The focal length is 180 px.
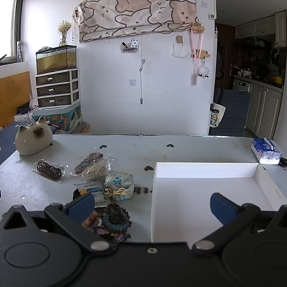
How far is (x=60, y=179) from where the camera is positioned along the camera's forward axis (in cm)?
50.1

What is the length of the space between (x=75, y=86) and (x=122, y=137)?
0.898 m

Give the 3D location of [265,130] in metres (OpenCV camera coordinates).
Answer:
(1.718, -0.203, 2.091)

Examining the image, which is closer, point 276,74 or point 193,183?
point 193,183

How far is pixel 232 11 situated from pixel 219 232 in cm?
303.8

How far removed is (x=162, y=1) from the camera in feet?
3.546

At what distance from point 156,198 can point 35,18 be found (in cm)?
187.5

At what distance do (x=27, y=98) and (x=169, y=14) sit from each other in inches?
57.68

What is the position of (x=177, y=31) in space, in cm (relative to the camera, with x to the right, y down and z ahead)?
(25.4, -89.7, 120.5)

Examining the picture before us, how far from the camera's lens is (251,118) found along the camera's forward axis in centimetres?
248.2

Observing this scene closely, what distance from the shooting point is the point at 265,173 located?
0.418m

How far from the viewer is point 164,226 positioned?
0.347 m

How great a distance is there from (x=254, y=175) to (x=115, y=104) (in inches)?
50.79

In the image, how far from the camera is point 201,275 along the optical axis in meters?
0.039

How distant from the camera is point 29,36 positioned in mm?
1236

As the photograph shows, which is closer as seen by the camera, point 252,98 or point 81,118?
point 81,118

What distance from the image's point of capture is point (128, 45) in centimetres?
128.3

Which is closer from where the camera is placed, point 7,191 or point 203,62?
point 7,191

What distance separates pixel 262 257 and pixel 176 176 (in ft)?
1.518

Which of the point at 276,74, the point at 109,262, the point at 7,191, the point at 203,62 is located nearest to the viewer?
the point at 109,262

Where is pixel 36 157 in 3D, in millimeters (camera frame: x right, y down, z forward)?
(-422, 50, 616)

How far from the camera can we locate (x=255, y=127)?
236.3cm

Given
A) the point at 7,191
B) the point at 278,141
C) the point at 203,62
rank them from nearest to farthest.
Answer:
the point at 7,191, the point at 203,62, the point at 278,141
